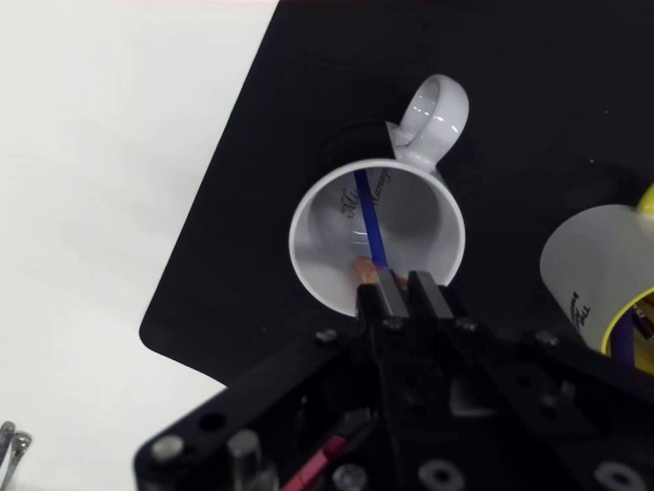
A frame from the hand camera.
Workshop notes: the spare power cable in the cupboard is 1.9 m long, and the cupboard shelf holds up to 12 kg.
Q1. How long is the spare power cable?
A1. The spare power cable is 1.9 m long.

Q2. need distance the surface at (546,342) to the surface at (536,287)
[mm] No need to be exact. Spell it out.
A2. two hundred sixty-seven millimetres

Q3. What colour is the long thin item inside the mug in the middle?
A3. It is blue.

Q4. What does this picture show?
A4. A gripper reaches over a mug on a dark mat, with another mug partly in view at the right.

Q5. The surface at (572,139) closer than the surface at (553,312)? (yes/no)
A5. yes

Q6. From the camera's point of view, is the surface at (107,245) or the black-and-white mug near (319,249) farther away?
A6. the surface at (107,245)

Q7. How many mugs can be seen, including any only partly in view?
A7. There are two mugs.

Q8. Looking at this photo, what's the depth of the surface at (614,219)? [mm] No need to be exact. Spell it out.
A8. three hundred twenty millimetres

